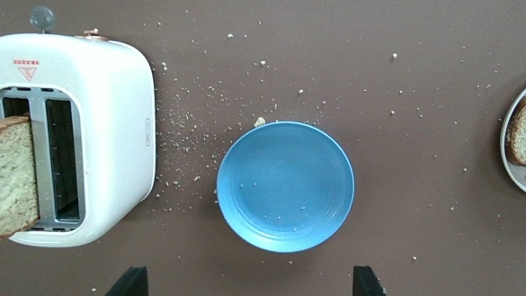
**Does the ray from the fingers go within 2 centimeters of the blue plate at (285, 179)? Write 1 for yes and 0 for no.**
0

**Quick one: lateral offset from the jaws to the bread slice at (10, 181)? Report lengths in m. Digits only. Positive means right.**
-0.239

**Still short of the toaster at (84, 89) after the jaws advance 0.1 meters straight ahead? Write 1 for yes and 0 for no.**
1

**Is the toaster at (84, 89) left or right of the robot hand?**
left

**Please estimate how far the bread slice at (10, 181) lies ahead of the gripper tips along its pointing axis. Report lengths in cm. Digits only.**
16.4

